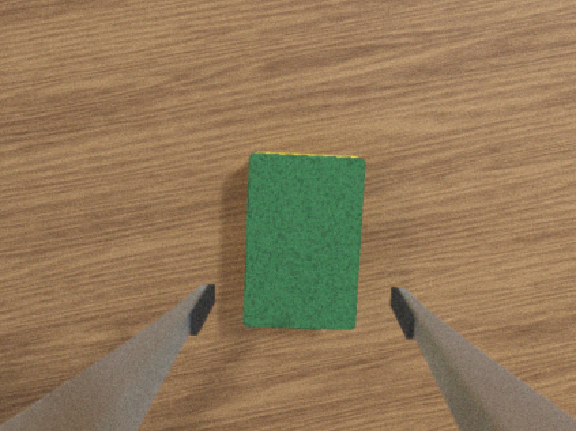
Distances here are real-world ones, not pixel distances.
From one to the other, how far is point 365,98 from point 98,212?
6.46 inches

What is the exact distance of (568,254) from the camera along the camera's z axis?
23.5cm

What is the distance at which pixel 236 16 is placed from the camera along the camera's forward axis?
0.21 m

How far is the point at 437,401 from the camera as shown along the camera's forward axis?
10.00 inches

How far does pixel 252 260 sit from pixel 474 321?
0.465ft

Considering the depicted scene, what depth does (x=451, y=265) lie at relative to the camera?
23.7 cm

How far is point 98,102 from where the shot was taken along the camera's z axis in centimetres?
22.3

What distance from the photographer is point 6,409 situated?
258 mm

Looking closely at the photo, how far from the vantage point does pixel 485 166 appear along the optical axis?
226mm

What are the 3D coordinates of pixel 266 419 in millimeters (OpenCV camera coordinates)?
(-12, 121, 257)

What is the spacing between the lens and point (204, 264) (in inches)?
9.42

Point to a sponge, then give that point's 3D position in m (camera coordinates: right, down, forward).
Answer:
(302, 241), at (0.008, 0.012, 0.204)

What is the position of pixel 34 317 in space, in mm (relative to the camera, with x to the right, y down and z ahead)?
(-144, 57, 247)
